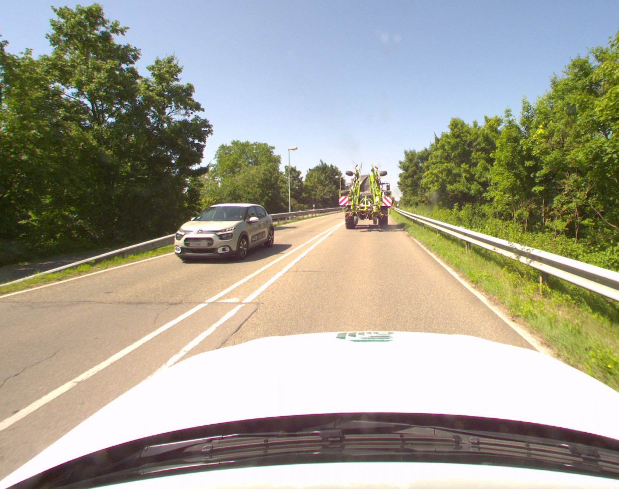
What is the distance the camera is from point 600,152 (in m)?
6.85

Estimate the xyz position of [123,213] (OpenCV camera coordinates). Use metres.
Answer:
(-8.80, -1.61, 18.59)

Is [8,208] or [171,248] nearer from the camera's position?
[171,248]

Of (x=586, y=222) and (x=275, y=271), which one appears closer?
(x=275, y=271)

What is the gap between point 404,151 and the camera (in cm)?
4014

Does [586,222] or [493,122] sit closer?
[586,222]

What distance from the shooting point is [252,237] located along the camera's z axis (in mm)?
10495

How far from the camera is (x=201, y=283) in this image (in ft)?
23.4

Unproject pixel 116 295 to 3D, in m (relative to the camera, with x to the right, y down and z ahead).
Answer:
(-3.06, 0.77, 6.46)

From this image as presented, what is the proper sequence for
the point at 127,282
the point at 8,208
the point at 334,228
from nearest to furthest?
1. the point at 127,282
2. the point at 8,208
3. the point at 334,228

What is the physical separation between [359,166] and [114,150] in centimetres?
1212

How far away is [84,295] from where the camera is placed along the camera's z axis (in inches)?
257

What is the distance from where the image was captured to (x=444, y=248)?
932 cm

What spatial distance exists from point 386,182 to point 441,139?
14718 mm

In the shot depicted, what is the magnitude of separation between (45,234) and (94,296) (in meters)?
11.2

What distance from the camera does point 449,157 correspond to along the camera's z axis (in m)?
26.3

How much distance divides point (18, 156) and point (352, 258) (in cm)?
1168

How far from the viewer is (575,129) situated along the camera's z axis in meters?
10.9

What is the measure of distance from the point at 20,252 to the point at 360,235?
12.3 meters

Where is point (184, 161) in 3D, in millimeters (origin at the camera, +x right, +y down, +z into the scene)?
(-6990, -4779, 21048)

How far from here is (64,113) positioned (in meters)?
16.3

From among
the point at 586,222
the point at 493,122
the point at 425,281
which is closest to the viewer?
the point at 425,281

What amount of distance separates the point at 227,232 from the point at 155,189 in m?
12.8
